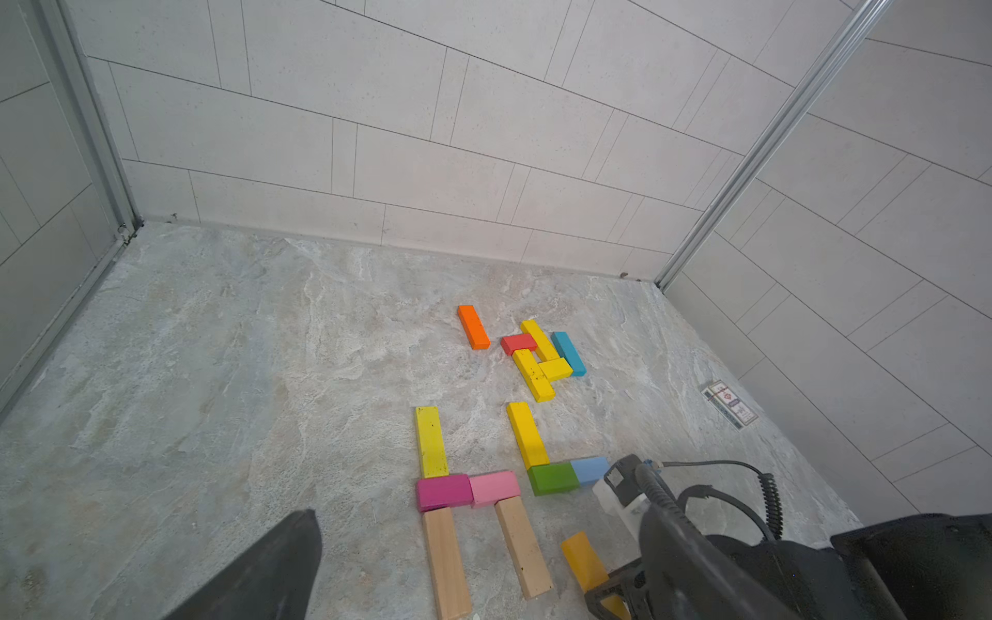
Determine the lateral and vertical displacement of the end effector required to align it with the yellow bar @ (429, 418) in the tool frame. 0.065 m left / 0.204 m down
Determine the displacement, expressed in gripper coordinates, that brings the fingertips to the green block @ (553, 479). 0.088 m right / 0.265 m down / 0.239 m forward
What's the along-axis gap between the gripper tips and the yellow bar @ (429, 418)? about 0.273 m
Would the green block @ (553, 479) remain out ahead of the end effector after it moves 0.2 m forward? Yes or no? yes
